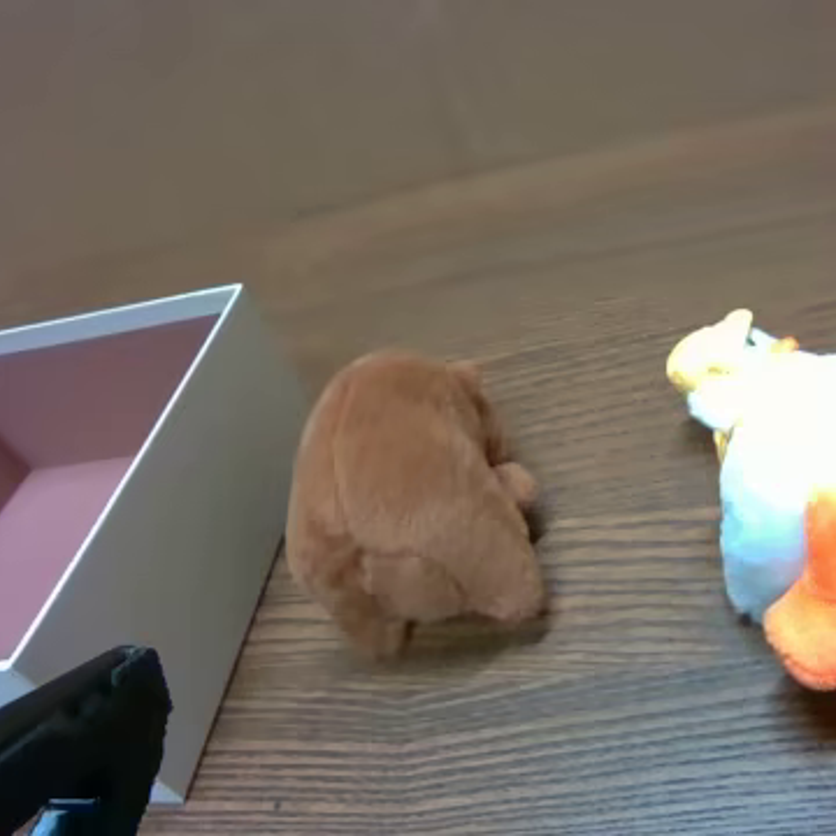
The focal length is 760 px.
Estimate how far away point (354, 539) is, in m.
0.251
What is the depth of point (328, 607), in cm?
26.5
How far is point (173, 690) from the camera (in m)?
0.261
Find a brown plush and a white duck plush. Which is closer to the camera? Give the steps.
Brown plush: pixel (414, 502), depth ≈ 24.7 cm
White duck plush: pixel (827, 486), depth ≈ 21.3 cm
Depths: 21.3 < 24.7
Closer to the camera: white duck plush
